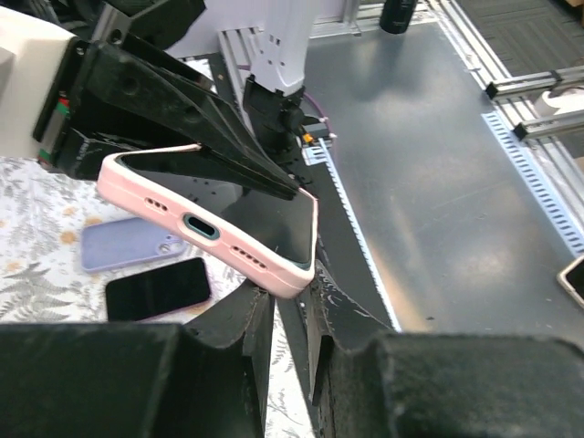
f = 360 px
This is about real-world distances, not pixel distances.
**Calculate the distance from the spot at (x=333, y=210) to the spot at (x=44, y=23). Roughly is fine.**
48 cm.

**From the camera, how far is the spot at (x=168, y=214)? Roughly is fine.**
10 cm.

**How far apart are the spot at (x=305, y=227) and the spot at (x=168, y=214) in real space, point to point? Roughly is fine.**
7 cm.

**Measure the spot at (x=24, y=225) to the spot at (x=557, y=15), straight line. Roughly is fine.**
290 cm.

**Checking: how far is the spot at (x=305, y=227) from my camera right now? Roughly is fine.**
16 cm.

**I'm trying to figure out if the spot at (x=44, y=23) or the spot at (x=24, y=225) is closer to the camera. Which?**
The spot at (x=44, y=23).

